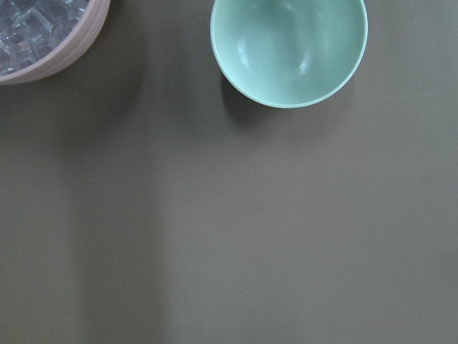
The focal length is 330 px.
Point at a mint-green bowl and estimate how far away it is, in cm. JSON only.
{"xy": [288, 53], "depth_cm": 33.7}
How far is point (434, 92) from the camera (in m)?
0.35
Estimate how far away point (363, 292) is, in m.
0.36
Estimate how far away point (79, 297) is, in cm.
35.3
